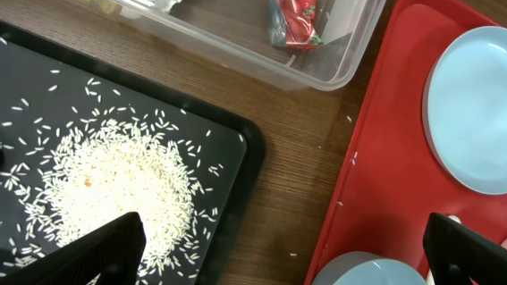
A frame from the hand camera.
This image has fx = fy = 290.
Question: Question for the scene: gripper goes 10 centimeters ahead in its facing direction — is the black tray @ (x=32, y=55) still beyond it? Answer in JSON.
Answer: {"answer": true}

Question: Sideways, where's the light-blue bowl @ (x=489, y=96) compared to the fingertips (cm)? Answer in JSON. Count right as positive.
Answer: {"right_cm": 23.8}

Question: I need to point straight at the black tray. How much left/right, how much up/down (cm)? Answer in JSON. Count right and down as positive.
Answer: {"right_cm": -19.4, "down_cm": -2.3}

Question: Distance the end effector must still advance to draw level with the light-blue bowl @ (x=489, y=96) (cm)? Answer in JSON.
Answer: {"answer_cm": 24.7}

